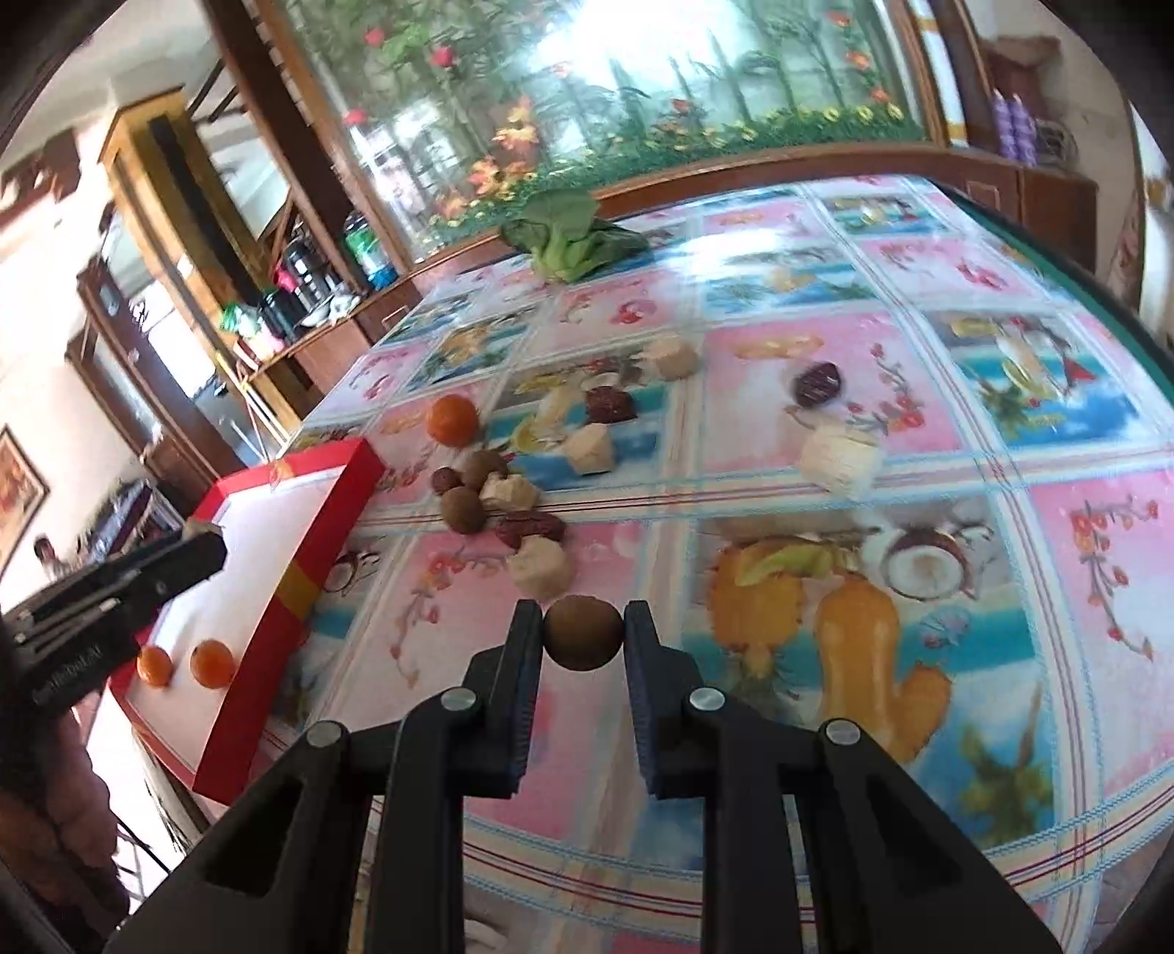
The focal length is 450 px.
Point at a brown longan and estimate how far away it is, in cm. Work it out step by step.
Position in the image: (583, 631)
Opposite edges: (583, 595), (583, 671)
Apparent size = 671 - 595 = 76 px
True size ≈ 2.0 cm
Depth = focal length · true size / apparent size = 450 · 2.0 / 76 = 11.8 cm
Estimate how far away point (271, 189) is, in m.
3.382
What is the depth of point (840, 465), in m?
0.139
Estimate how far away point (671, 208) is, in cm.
50.9
